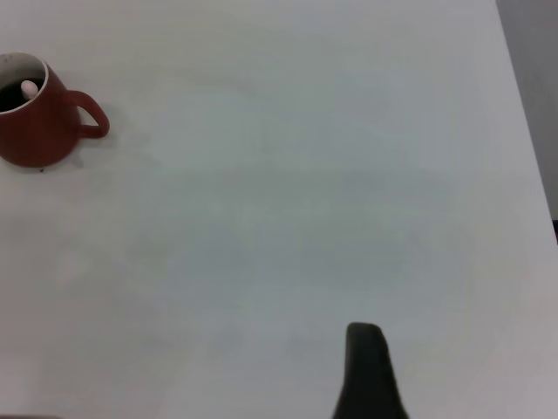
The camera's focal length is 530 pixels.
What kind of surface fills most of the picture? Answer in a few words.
A plain, pale grey tabletop
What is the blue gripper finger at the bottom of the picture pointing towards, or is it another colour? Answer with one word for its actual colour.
Black
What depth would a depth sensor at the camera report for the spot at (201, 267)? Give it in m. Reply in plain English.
0.509 metres.
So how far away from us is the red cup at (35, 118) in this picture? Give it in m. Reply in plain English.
It's roughly 0.507 metres from the lens.
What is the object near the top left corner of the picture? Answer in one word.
Mug
